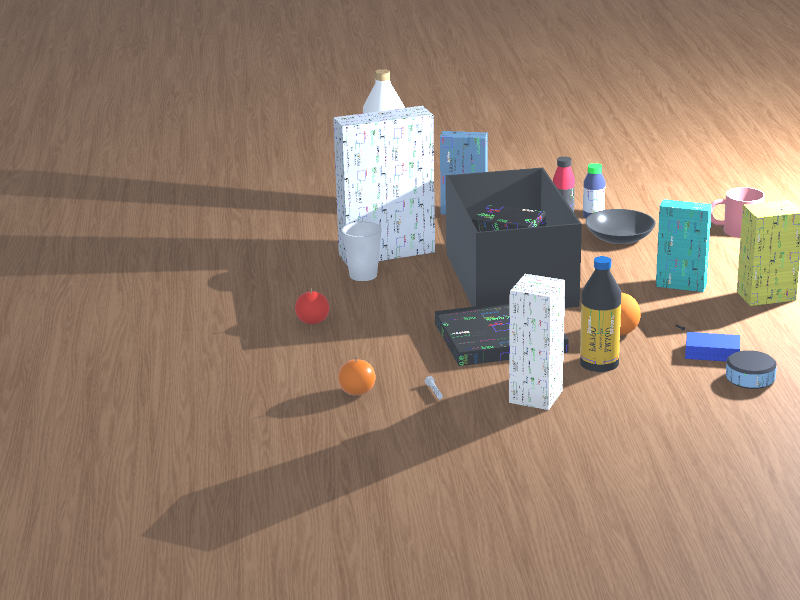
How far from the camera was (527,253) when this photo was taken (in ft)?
10.310

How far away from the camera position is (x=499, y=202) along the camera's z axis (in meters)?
3.415

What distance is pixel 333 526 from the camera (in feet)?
8.332

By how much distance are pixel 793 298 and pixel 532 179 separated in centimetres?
57.2

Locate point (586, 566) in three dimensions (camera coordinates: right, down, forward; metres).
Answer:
(0.268, 0.383, 2.431)

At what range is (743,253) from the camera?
3196 millimetres

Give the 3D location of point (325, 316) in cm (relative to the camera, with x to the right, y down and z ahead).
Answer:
(-13.9, 3.1, 314.9)

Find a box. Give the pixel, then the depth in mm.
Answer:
(536, 341), 2801 mm

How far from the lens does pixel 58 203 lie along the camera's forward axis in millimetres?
3739

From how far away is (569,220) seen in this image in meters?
3.208

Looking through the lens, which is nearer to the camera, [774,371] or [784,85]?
[774,371]

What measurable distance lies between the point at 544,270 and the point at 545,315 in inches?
15.69

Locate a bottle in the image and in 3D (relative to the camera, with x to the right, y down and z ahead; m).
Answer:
(600, 319), at (0.347, 0.034, 2.924)

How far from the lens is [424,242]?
3.435 metres

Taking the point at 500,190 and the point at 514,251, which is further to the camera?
the point at 500,190

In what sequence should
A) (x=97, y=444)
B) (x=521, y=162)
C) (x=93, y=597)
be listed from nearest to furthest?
(x=93, y=597), (x=97, y=444), (x=521, y=162)

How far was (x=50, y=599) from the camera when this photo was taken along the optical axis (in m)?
2.386

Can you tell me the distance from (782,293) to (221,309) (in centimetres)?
106.5

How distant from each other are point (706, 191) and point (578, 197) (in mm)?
284
